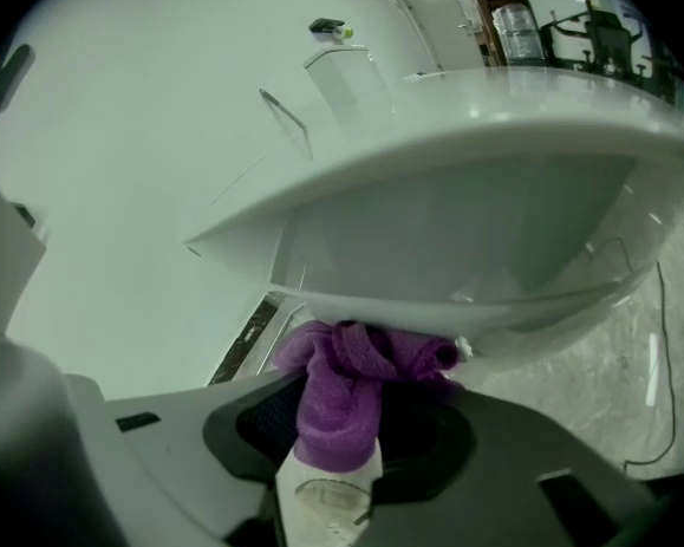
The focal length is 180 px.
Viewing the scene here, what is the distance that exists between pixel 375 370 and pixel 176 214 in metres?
0.748

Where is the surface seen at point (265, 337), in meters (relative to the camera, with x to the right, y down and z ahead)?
(-0.352, 0.292, 0.751)

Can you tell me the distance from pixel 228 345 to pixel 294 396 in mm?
798

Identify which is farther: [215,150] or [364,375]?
[215,150]

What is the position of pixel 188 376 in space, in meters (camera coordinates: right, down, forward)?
(-0.648, 0.430, 0.541)

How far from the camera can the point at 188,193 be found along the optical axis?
484 millimetres

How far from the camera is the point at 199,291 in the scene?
0.567 metres

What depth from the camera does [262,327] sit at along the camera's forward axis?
77.6 cm

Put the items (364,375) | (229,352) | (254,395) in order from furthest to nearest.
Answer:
(229,352)
(364,375)
(254,395)

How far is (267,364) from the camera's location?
2.060 feet

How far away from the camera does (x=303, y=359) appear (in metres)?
0.097

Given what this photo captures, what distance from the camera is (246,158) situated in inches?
23.86

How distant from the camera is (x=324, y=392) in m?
0.080

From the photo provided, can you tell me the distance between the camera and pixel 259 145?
2.062 ft

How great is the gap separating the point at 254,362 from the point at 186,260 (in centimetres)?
50.5

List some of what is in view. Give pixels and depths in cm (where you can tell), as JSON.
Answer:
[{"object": "cloth", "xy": [344, 391], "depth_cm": 8.2}, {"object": "bowl", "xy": [462, 238]}]

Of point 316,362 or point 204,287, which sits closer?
point 316,362

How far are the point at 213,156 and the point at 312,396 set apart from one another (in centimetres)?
81.0
